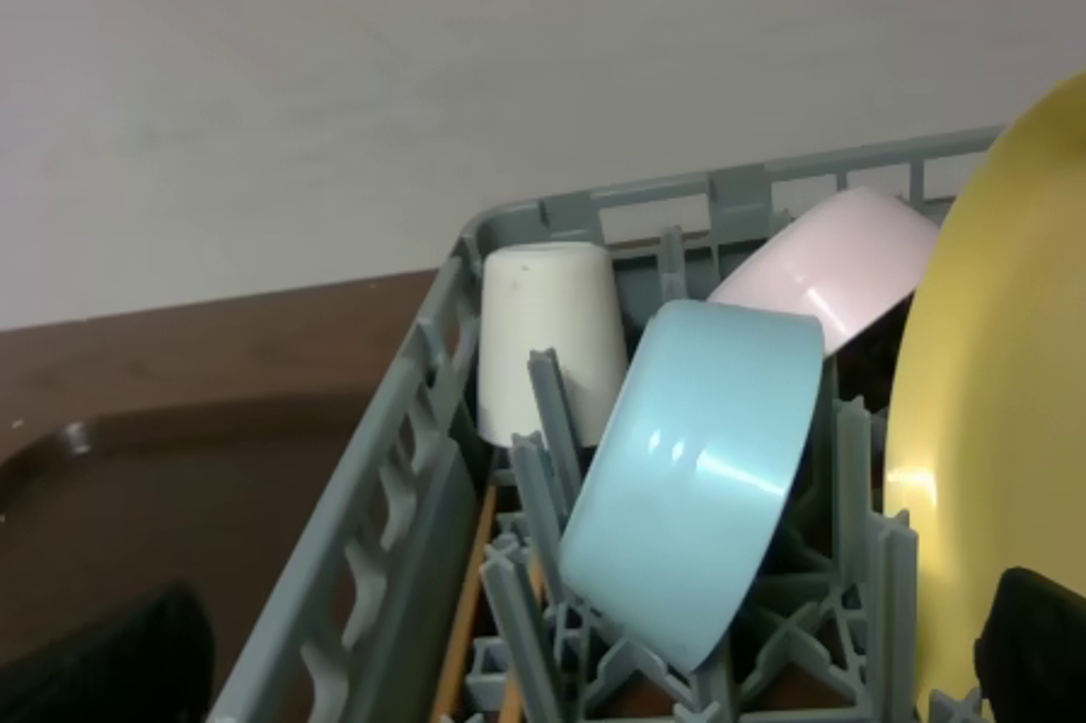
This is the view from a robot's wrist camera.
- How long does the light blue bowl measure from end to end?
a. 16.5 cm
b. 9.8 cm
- b. 9.8 cm
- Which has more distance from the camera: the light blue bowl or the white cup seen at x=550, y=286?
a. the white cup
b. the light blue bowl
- a. the white cup
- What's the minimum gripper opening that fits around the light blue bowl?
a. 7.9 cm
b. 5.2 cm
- b. 5.2 cm
